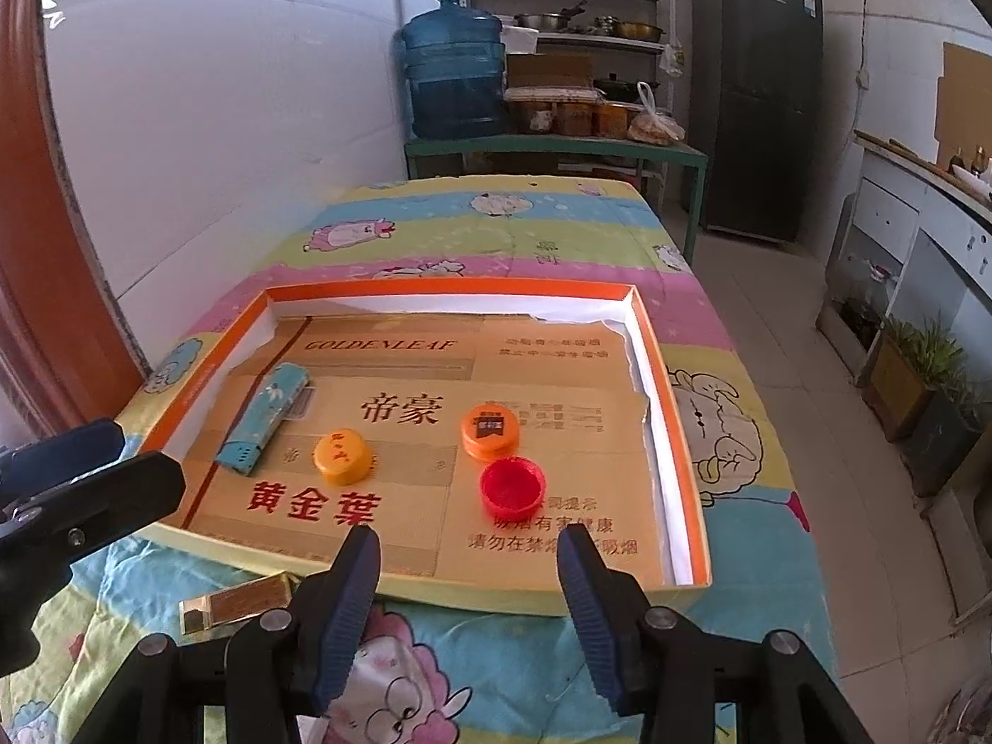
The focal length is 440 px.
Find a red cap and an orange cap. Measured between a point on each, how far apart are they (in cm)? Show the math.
Red cap: at (513, 484), depth ≈ 20.5 cm
Orange cap: at (489, 430), depth ≈ 22.1 cm
Gap across the image ≈ 2.8 cm
Depth gap = 22.1 - 20.5 = 1.6 cm
Distance = √(gap across the image² + depth gap²) = √(2.8² + 1.6²) = 3.2 cm
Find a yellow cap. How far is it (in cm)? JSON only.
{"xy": [343, 459], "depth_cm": 21.6}
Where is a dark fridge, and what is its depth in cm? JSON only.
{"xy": [746, 148], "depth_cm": 142.1}
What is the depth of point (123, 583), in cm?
17.7
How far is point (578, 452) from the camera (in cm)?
22.4
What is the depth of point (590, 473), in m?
0.21
